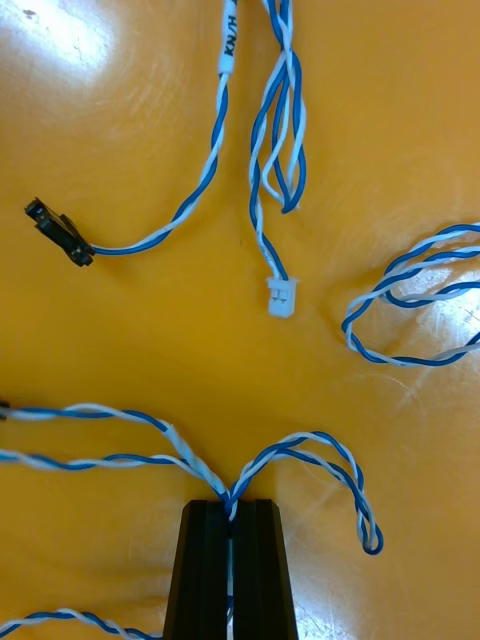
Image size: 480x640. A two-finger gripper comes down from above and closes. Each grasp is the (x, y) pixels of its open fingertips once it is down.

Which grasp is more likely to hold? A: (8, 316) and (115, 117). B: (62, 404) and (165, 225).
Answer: A

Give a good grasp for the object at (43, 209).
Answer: [[32, 280], [115, 182]]

